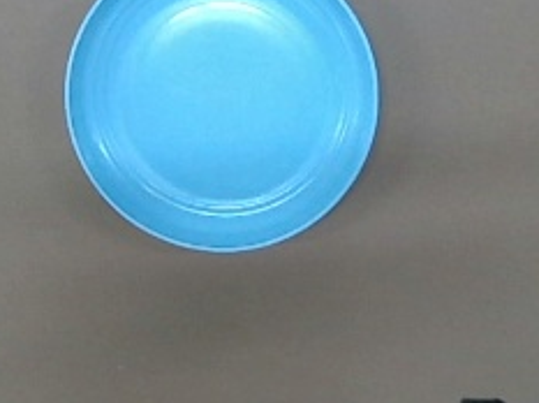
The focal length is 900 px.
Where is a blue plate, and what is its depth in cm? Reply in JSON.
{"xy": [218, 66], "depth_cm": 57.4}
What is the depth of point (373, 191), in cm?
59.3
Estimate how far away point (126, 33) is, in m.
0.568
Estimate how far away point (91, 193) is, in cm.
59.6
